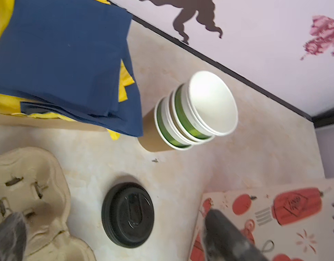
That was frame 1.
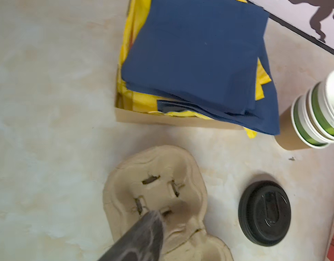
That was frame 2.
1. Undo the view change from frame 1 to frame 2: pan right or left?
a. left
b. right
b
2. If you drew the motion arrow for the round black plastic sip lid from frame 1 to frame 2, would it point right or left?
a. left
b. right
b
